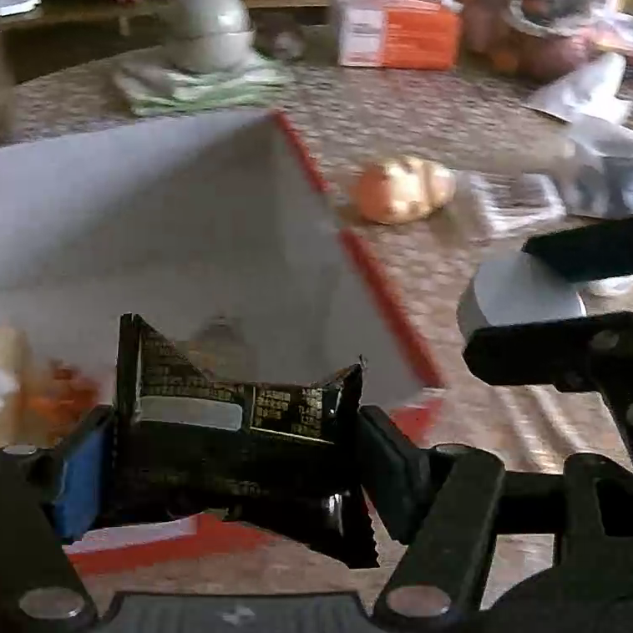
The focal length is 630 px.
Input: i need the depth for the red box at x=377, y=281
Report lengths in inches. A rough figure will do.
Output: 10 inches or so.
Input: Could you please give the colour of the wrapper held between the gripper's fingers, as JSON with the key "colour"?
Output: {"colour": "black"}
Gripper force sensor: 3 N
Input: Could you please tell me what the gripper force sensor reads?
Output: The gripper force sensor reads 3 N.
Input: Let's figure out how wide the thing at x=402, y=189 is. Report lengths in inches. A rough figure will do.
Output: 2 inches, roughly.
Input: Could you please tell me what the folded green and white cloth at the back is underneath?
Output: The folded cloth is underneath a pale, rounded object that looks like stacked bowls.
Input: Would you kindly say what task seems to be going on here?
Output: The gripper seems to be moving a wrapped packet into or out of an open box.
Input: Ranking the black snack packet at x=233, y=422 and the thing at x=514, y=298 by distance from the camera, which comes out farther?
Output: I think the thing at x=514, y=298.
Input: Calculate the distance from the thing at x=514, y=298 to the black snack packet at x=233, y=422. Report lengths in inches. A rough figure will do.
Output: 4 inches
